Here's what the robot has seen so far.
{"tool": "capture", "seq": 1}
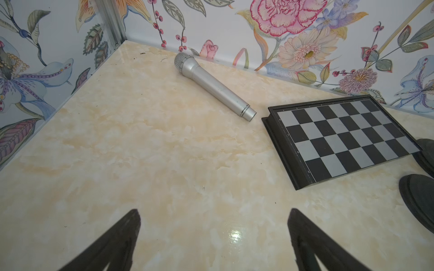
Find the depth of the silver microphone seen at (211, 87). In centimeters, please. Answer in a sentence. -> The silver microphone seen at (211, 87) sits about 33.5 centimetres away.
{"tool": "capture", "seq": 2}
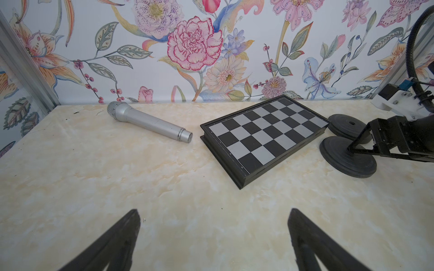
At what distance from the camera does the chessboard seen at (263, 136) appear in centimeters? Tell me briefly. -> Looks like 34.3 centimetres.
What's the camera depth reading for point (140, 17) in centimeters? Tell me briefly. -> About 36.8 centimetres.
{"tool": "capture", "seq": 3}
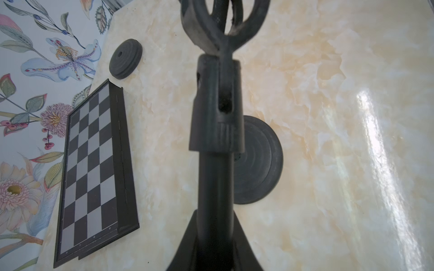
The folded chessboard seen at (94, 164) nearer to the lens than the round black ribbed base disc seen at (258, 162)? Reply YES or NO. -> NO
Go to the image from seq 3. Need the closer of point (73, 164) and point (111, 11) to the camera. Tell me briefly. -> Closer: point (73, 164)
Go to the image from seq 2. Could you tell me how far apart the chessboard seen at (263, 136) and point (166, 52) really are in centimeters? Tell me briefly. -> approx 33.4 centimetres
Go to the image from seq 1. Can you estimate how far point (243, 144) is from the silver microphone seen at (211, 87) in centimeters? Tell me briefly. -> roughly 13.6 centimetres
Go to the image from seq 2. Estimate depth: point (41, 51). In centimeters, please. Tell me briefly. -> Roughly 37.6 centimetres.
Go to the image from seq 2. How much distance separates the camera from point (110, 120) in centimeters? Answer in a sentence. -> It's 39.4 centimetres away.
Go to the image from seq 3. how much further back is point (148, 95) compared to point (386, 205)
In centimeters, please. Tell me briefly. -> Looks like 20.0 centimetres.
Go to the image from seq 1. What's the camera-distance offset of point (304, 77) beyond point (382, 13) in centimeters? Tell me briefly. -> Estimated 13.6 centimetres.
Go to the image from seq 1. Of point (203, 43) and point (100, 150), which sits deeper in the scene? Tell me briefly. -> Probably point (203, 43).
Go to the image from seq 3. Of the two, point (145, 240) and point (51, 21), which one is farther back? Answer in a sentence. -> I think point (51, 21).
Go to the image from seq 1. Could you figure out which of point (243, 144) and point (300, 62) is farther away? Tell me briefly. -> Farther: point (300, 62)
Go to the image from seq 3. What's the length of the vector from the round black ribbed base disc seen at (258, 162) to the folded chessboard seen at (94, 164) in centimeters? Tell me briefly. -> Looks like 29.9 centimetres.
